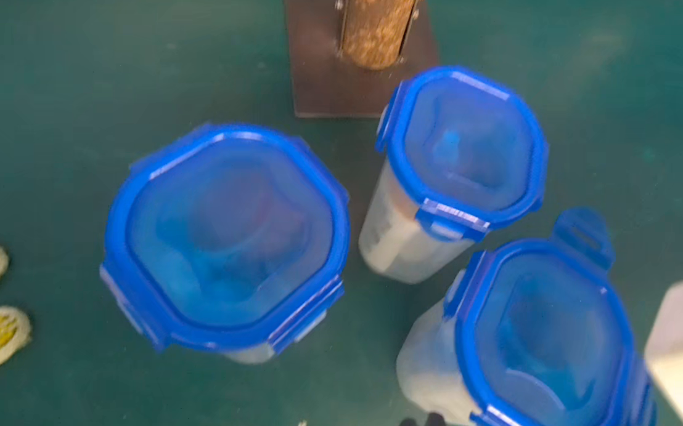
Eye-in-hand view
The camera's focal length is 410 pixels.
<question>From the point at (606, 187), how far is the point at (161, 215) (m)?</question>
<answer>0.379 m</answer>
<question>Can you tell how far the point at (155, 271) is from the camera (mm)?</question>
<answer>163 mm</answer>
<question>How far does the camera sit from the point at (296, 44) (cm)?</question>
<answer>37.0 cm</answer>
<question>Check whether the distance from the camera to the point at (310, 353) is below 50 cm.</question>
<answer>yes</answer>
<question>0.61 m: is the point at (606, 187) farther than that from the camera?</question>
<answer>no</answer>
